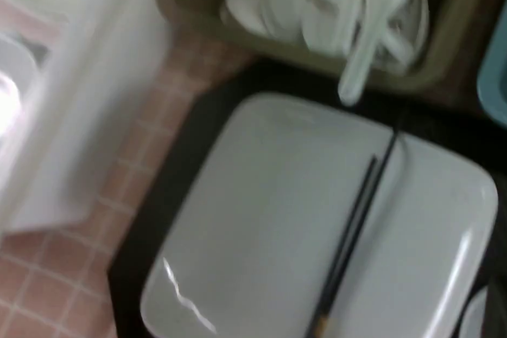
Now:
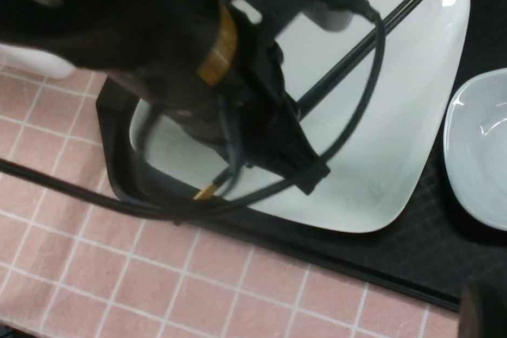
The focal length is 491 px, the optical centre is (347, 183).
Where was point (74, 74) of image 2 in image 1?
[85, 219]
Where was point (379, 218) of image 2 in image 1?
out of view
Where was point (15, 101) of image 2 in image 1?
[24, 242]
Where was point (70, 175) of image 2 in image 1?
[79, 329]
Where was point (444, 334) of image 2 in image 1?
out of view
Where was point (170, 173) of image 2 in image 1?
out of view
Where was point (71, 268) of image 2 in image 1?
out of view
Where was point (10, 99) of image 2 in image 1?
[18, 239]
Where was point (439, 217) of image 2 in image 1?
out of view
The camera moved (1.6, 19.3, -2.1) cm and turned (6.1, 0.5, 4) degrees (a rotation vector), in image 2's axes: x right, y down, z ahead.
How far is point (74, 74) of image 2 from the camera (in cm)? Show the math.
In image 1: (85, 219)
Lens distortion: small
Corrected for the turn = (85, 219) rotated by (-6.1, -0.5, -4) degrees = (80, 291)
Shift in y = 291 - 74 = 217 px
Pixels from centre = 291 - 183 = 108 px
Depth = (focal length · move down - pixels from centre · move ahead) / shift = (491 · 19.3 - 108 · (-2.1)) / 217 = (9476.3 - (-226.8)) / 217 = 9703.1 / 217 = 44.7 cm
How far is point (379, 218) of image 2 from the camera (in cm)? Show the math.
In image 1: out of view, so can't triangulate
Depth ≈ 37.4 cm
